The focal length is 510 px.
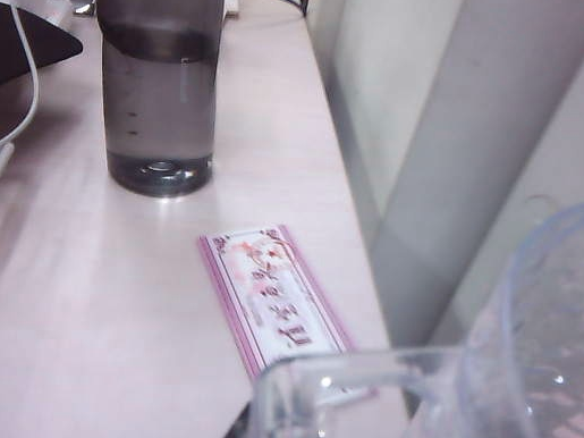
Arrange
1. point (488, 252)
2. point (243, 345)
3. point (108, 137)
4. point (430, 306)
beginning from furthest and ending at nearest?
point (430, 306), point (488, 252), point (108, 137), point (243, 345)

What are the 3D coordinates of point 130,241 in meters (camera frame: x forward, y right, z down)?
(0.317, -0.097, 0.013)

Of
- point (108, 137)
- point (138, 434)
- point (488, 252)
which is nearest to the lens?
point (138, 434)

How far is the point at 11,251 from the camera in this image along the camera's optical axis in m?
0.297

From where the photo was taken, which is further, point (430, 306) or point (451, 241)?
point (430, 306)

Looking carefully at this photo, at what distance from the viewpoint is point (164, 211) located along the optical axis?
34.3cm

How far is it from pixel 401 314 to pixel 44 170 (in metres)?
0.319

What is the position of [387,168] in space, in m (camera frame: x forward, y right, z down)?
(0.405, 0.076, -0.040)

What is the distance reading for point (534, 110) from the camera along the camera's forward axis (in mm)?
343

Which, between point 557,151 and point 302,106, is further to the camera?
point 302,106

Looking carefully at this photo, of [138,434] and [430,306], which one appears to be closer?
[138,434]

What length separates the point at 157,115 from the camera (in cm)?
32.0

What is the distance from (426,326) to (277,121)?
0.237 meters

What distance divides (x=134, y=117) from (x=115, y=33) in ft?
0.167

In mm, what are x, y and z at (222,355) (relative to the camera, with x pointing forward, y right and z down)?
(265, -35, 69)

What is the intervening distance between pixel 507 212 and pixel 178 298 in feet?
0.768

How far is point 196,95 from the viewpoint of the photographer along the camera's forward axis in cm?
32.1

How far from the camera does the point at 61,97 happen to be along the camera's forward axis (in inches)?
17.02

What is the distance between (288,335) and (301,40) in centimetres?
43.9

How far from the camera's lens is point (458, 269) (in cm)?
44.2

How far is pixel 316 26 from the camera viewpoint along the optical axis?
2.100 ft

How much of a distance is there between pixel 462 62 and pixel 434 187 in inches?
3.87

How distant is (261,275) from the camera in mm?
308
